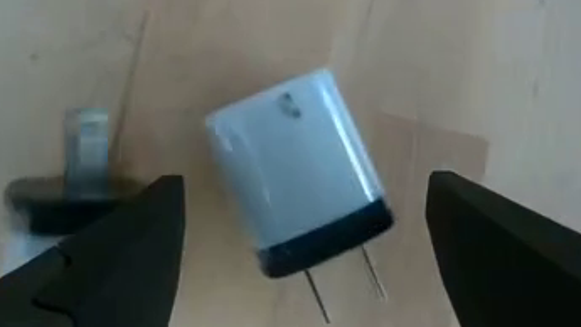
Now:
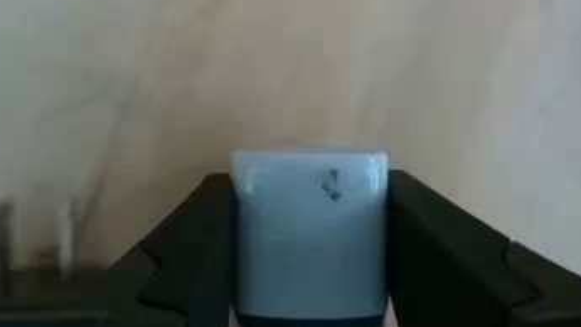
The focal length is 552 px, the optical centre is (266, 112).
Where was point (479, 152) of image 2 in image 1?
[480, 53]
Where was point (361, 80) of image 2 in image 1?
out of view
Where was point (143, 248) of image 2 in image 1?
on the gripper
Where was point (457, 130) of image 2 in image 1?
[456, 34]
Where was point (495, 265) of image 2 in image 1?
on the gripper
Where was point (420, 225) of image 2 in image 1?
on the gripper
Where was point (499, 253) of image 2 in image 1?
on the gripper
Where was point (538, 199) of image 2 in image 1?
[542, 94]
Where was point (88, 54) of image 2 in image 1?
out of view
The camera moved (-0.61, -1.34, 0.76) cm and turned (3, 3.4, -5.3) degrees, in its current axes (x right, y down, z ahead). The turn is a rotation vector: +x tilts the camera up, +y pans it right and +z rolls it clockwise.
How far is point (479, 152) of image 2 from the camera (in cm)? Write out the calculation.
Same point in image 1: (480, 53)
Lens distortion: small
With the camera's turn undone = (480, 53) rotated by (-3, -3.4, 5.3) degrees = (446, 101)
Parallax in y = 101 - 152 = -51 px
Pixels from centre = 101 - 112 = -11 px
Depth = (focal length * move down - pixels from centre * move ahead) / parallax = (552 * (-1.34) - (-11) * 0.76) / (-51) = (-739.68 - (-8.36)) / (-51) = -731.32 / (-51) = 14.3 cm
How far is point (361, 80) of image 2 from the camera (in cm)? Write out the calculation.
Same point in image 1: out of view, so can't triangulate
Depth ≈ 13.7 cm
